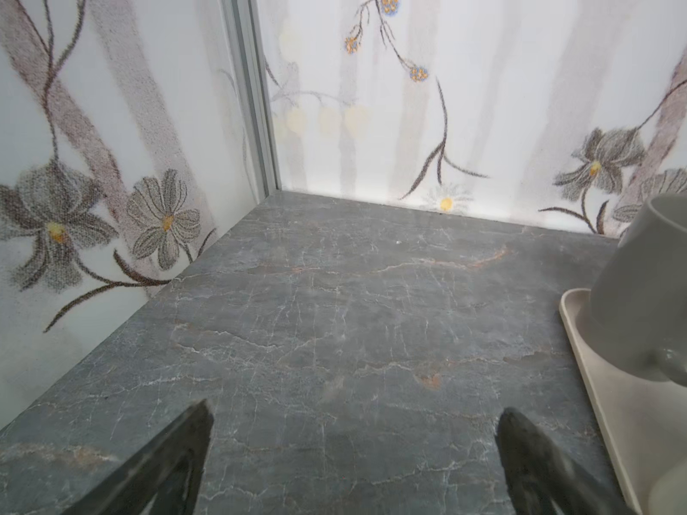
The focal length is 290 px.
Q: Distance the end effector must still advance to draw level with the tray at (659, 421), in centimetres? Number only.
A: 6.5
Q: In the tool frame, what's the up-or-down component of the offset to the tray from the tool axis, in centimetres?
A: 9.8 down
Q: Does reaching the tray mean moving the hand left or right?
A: right
